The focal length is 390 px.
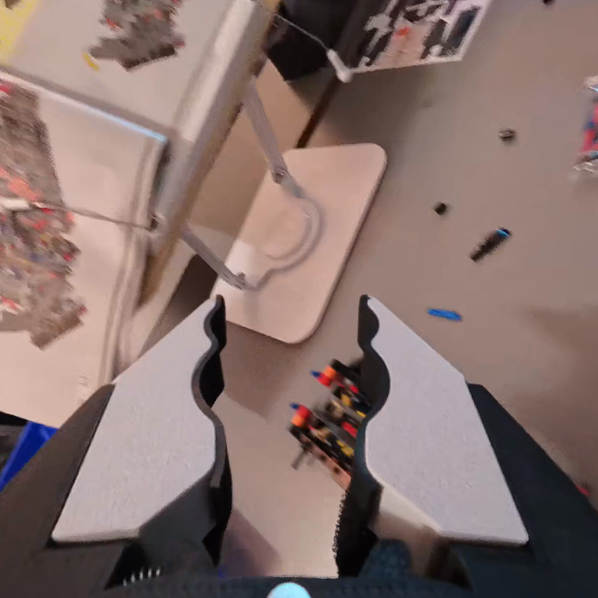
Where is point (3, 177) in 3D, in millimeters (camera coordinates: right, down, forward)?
(-187, -74, 252)

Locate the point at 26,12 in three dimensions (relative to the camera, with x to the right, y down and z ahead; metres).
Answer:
(-0.189, -0.194, 0.290)

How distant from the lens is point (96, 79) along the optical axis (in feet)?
0.940

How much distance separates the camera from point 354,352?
343 mm

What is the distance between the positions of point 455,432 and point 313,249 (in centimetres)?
34.9

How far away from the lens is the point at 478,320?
11.60 inches

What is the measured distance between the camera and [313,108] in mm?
521

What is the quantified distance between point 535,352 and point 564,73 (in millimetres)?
237

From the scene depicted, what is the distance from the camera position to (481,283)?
30.6cm

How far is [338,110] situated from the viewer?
489 millimetres

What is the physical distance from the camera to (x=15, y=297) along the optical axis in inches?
10.12

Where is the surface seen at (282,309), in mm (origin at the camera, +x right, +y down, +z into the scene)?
(-18, 15, 407)

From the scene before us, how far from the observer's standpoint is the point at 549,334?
265 mm

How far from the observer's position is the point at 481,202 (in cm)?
33.4
